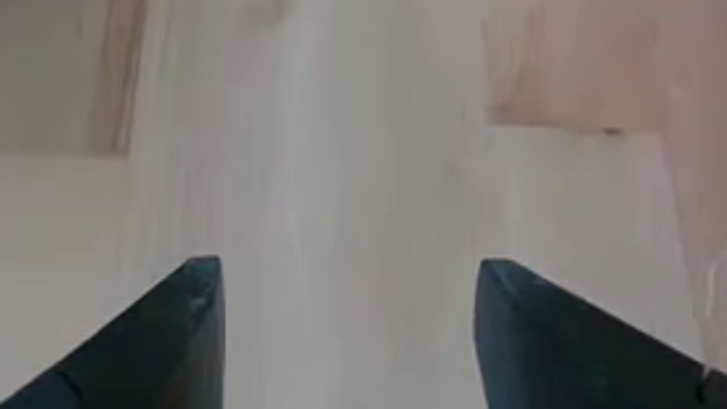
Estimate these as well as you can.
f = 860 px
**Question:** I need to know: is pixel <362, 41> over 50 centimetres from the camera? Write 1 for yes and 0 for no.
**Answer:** 0

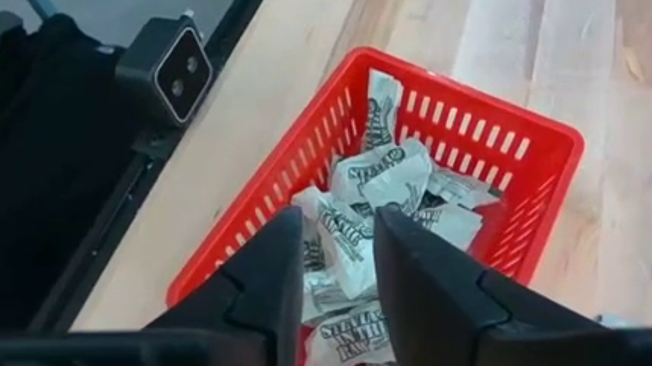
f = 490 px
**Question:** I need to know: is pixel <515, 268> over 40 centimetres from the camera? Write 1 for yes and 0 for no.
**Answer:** 0

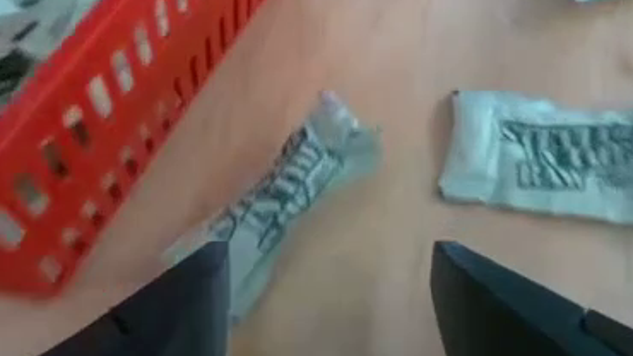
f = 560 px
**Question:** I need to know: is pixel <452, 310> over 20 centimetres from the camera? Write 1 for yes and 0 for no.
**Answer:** 0

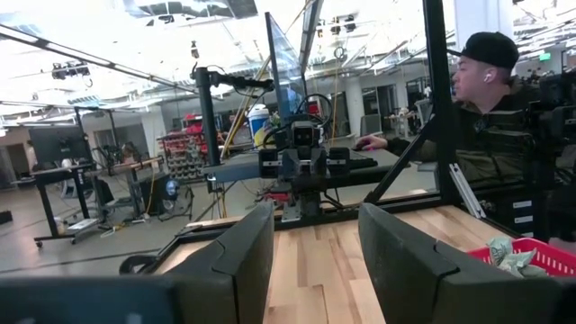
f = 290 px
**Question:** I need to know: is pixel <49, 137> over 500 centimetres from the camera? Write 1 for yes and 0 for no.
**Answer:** 0

